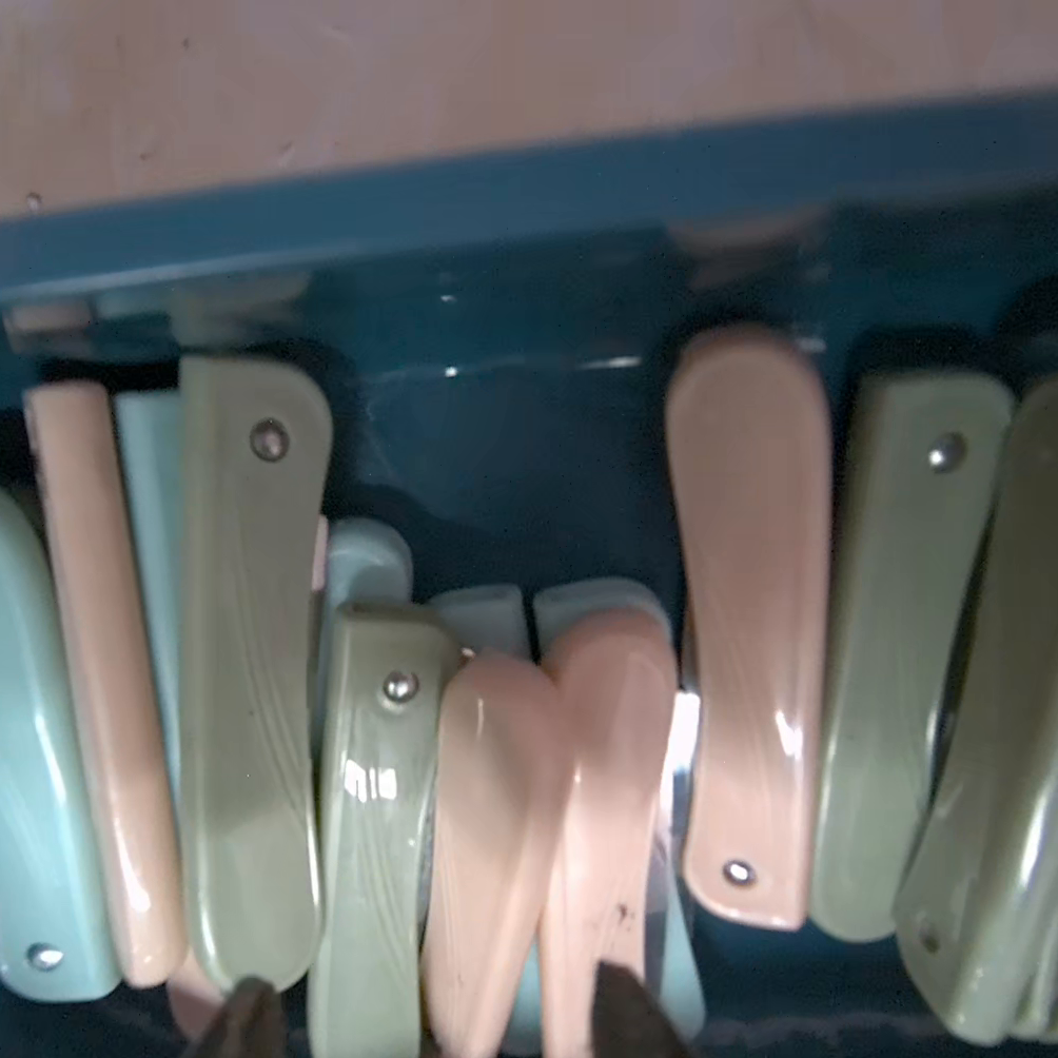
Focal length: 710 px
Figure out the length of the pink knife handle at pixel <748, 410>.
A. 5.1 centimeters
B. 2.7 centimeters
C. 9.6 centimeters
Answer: C
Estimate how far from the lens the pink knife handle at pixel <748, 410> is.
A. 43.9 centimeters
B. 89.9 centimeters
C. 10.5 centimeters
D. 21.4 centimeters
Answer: C
